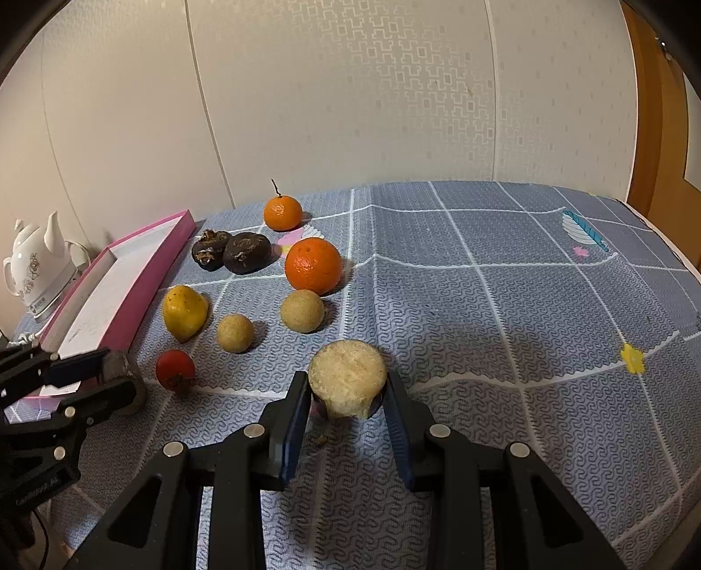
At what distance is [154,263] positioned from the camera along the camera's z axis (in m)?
0.230

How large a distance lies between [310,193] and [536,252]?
0.290m

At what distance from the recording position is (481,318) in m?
0.154

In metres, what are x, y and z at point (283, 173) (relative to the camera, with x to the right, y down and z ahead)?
(-0.091, -0.154, 0.348)

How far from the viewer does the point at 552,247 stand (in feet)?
0.676

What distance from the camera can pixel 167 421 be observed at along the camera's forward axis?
0.118m

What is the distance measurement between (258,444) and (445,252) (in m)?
0.194

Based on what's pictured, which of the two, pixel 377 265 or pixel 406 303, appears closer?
pixel 406 303

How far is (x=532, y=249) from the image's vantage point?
0.676 ft

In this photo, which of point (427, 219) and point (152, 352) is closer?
point (152, 352)

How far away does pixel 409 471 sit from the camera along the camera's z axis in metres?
0.063

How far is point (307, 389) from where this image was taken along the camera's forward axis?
4.13 inches

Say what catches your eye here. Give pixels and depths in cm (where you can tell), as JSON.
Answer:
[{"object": "white teapot", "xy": [39, 267]}, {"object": "pale-fleshed cut chunk", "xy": [347, 378], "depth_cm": 10.6}, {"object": "small red fruit", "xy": [175, 370], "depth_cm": 12.6}, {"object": "yellow mango", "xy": [184, 312], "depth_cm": 16.6}]

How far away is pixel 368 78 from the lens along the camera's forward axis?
26.8 centimetres

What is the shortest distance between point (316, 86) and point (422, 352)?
0.324m

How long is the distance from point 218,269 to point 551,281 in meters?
0.290

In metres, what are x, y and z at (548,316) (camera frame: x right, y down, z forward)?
(0.131, 0.018, 0.146)

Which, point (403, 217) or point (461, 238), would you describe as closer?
point (461, 238)
